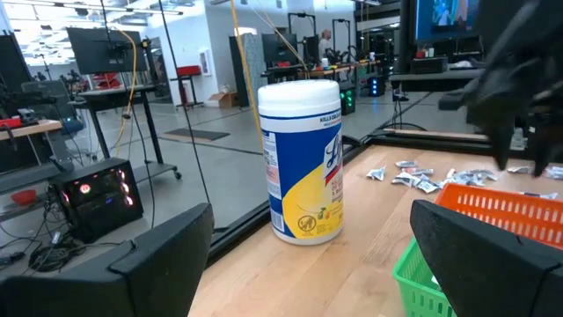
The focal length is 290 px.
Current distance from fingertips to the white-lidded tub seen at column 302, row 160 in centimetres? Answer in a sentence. I estimate 22.1 centimeters.
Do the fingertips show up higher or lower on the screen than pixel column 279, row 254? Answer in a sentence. The fingertips are higher in the image.
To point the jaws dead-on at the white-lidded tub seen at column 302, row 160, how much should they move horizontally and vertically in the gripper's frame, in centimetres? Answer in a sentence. Go 1.0 centimeters right and 5.6 centimeters down.
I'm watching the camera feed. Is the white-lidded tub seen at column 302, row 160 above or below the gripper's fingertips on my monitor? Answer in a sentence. The white-lidded tub seen at column 302, row 160 appears above the gripper's fingertips in the shot.
